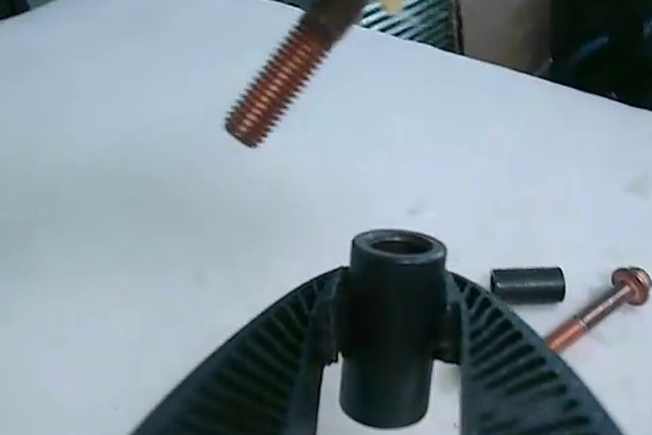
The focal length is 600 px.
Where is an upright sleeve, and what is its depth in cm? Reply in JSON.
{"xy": [391, 330], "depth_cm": 12.1}
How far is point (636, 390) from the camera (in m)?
0.268
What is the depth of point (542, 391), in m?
0.093
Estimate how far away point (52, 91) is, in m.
0.510
